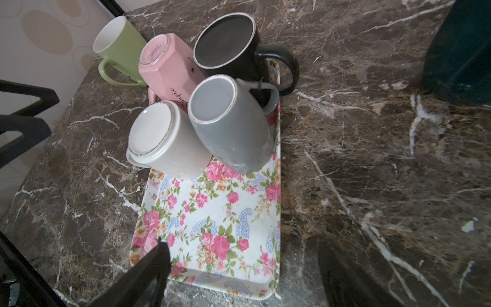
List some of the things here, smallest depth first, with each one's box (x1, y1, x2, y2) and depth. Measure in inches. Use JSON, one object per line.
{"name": "gray mug", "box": [188, 74, 279, 174], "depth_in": 5.8}
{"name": "black mug", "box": [193, 13, 299, 107], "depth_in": 7.4}
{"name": "white mug", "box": [126, 101, 211, 180], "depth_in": 7.6}
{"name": "pink mug", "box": [138, 33, 206, 112], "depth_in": 7.9}
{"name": "floral tray", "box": [130, 104, 281, 300], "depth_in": 8.7}
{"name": "green mug", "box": [93, 16, 147, 87], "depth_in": 12.1}

